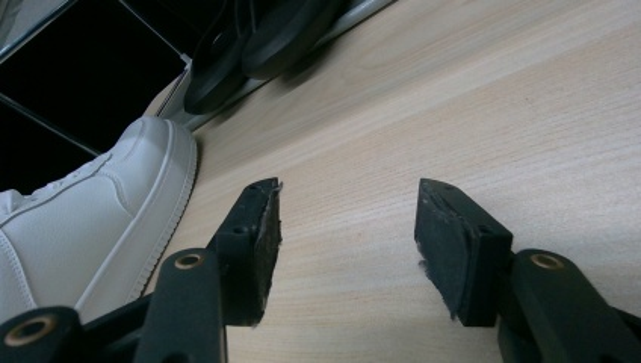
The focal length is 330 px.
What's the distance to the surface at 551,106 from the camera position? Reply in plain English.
The surface at 551,106 sits about 4.5 inches away.
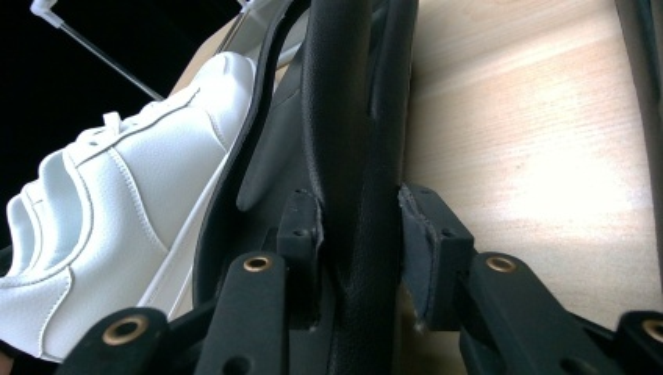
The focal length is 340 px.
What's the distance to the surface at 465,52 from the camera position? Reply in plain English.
The surface at 465,52 sits about 7.6 inches away.
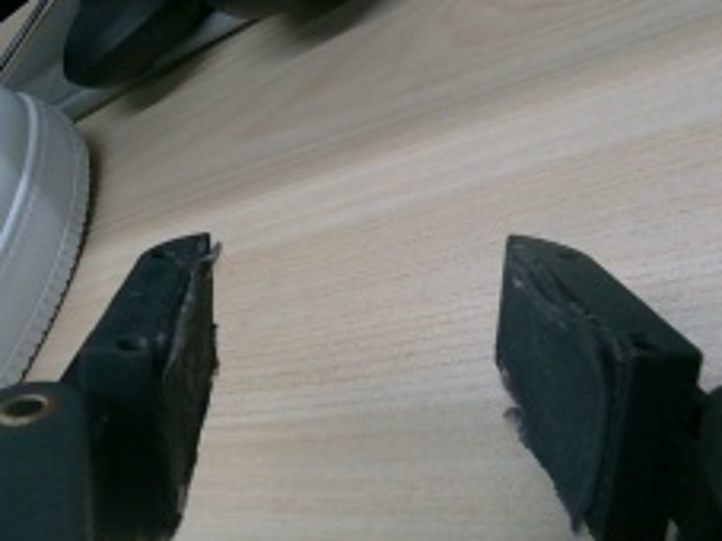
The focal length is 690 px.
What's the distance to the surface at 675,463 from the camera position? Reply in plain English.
The surface at 675,463 sits about 2.9 inches away.
